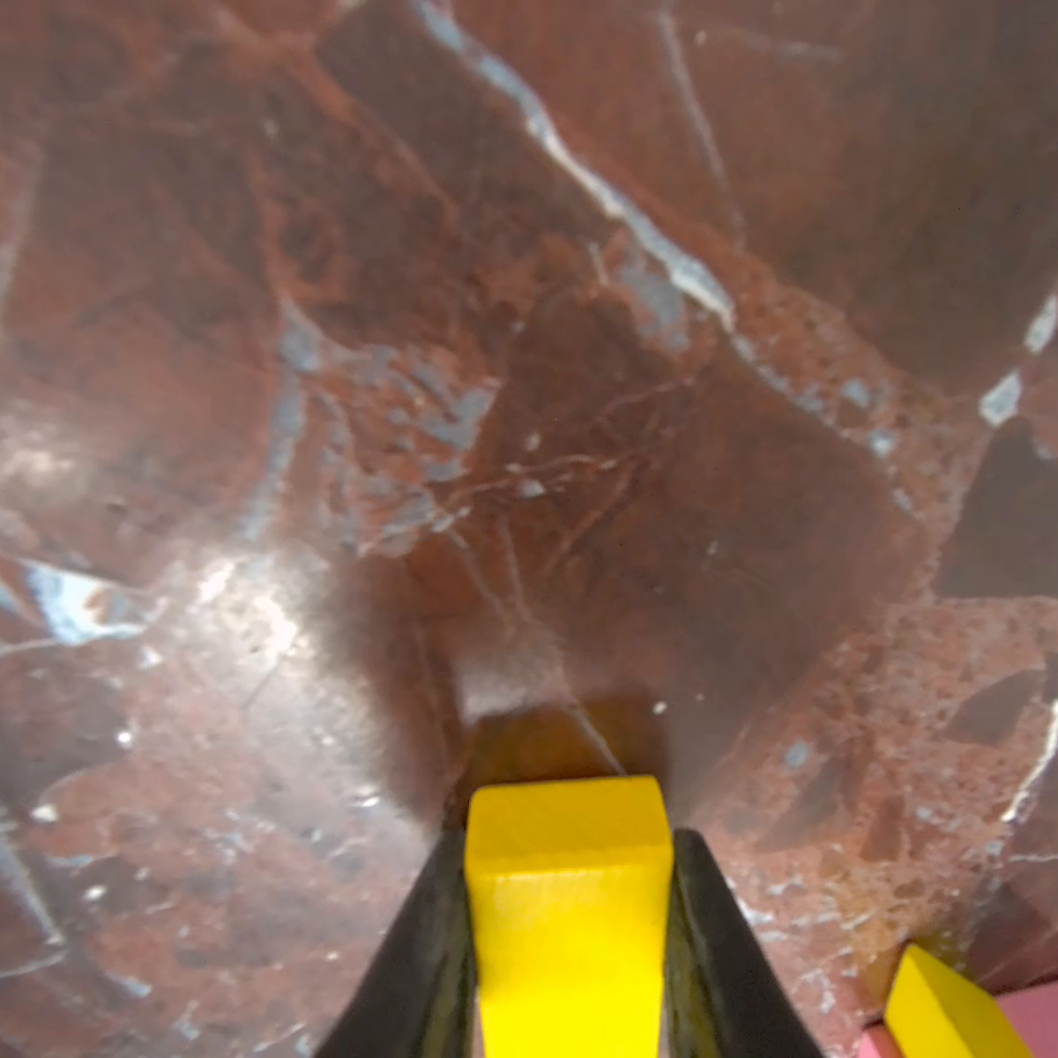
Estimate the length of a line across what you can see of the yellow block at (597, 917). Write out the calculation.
Physical size ≈ 2.7 cm
Opposite edges: (473, 917), (666, 917)
Size in pixels = 666 − 473 = 193 px
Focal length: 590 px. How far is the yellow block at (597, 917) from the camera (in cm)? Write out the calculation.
Distance from the camera = focal length × physical size ÷ size in pixels = 590 × 2.7 ÷ 193 = 8.3 cm
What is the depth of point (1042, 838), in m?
0.119
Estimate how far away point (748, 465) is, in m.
0.078
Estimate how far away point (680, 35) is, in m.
0.059
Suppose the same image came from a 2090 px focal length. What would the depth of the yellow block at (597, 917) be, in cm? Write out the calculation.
Distance from the camera = focal length × physical size ÷ size in pixels = 2090 × 2.7 ÷ 193 = 29.2 cm
